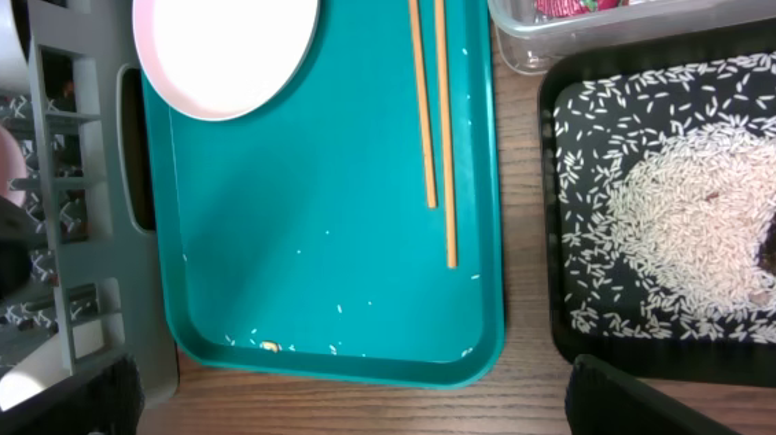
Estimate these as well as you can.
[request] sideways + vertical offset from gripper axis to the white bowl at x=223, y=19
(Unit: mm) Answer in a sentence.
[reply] The in-plane displacement between the gripper axis and the white bowl at x=223, y=19 amounts to 112 millimetres to the left and 66 millimetres up.
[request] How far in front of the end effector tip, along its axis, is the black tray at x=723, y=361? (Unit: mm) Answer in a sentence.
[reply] Counting only the direction the gripper points, the black tray is ahead of the jaw tips by 133 millimetres.
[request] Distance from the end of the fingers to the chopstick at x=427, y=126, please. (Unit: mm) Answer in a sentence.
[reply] The gap between the jaw tips and the chopstick at x=427, y=126 is about 249 millimetres.
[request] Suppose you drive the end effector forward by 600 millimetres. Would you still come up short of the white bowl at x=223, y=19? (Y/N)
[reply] N
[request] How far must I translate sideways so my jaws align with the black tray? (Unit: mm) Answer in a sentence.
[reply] The lateral move that lines the hand up with the black tray is 220 millimetres to the right.
